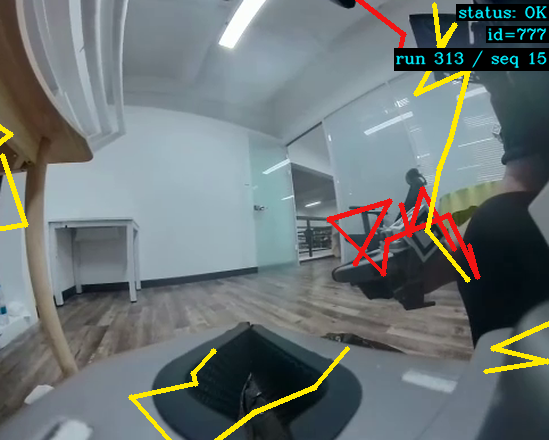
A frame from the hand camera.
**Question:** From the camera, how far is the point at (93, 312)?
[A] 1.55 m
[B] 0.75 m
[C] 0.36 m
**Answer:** B

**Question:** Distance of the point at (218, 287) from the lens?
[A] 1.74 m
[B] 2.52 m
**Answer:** A

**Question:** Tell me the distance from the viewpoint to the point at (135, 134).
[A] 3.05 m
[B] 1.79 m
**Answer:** B

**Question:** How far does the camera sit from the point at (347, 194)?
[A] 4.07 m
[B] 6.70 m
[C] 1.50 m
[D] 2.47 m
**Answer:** D

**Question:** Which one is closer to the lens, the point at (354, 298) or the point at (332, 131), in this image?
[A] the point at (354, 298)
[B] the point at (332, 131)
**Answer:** A

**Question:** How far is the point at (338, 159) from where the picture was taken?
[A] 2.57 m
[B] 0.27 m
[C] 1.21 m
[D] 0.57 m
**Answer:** A

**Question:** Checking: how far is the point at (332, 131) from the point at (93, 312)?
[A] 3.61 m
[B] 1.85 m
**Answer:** A

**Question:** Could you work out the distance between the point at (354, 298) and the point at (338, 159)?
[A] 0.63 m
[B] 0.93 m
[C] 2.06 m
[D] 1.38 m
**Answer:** C

